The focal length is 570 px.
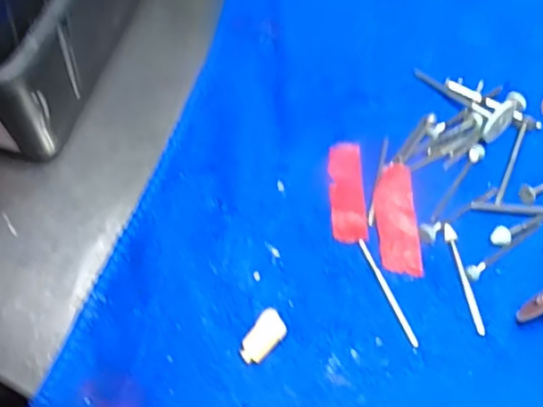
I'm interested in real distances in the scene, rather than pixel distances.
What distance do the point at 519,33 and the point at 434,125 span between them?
7.4 cm

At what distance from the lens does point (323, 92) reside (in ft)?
0.872

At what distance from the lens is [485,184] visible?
0.244 meters

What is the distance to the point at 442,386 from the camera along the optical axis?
204 mm

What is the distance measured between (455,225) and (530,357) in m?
0.054

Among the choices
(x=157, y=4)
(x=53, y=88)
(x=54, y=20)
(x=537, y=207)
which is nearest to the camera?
(x=54, y=20)

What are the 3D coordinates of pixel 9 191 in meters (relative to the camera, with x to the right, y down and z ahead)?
(-0.110, -0.005, 0.231)

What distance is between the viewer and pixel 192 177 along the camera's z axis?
0.779 ft

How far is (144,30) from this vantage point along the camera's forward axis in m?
0.281

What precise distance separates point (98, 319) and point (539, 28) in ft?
0.797

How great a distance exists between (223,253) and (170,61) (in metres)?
0.107

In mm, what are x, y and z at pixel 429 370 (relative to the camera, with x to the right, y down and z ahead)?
(54, 59, 206)

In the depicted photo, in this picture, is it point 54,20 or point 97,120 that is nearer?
point 54,20

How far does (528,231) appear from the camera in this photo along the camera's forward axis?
23.4cm

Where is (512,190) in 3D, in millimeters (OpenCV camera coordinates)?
(97, -5, 244)

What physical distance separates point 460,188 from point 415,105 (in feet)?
0.146

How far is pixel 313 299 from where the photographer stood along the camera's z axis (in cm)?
21.6

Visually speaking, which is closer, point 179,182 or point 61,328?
point 61,328

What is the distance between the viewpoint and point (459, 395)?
0.203m

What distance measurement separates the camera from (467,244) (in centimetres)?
23.0

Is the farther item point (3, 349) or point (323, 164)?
point (323, 164)

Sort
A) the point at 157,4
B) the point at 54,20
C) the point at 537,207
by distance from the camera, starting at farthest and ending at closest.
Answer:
the point at 157,4 > the point at 537,207 > the point at 54,20

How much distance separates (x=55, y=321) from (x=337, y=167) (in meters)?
0.129
